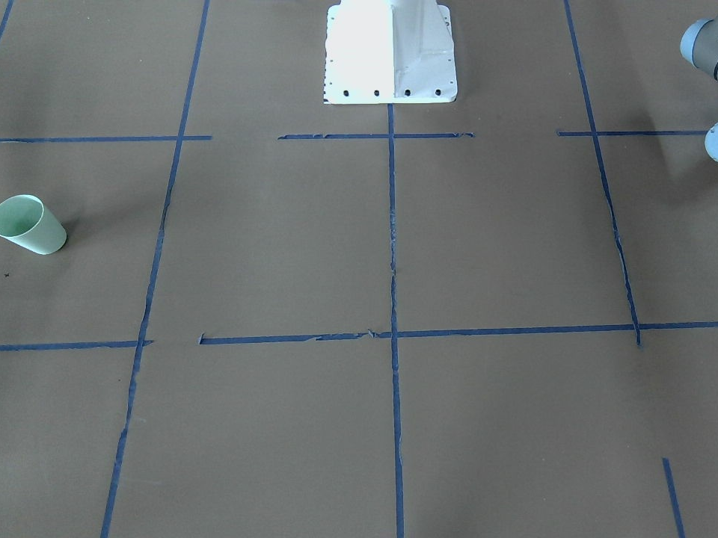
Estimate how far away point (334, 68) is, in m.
1.041
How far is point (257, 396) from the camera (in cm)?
78.7
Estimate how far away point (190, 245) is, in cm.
88.2
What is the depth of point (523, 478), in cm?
75.3
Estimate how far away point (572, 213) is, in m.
0.950
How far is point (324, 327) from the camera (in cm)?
83.8
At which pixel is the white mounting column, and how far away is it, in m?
(378, 51), 0.997 m
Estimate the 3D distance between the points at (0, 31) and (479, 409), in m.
1.220
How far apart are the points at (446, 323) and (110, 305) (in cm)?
54.6
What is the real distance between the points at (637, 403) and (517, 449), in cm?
20.7
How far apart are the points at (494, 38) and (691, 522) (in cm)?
97.5
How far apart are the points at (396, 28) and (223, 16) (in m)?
0.437
